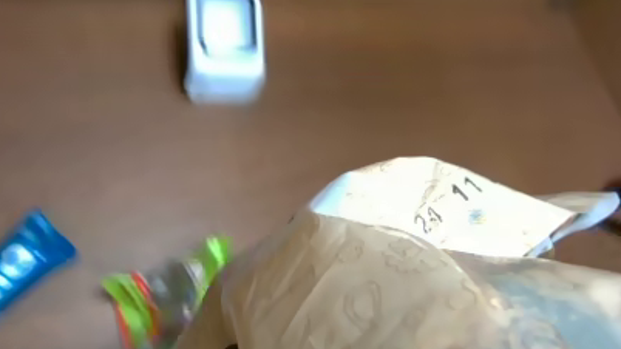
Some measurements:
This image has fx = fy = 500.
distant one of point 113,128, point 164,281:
point 113,128
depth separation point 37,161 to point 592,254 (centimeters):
31
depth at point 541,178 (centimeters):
84
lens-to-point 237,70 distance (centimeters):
59
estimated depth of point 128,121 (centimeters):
57
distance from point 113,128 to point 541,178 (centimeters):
67
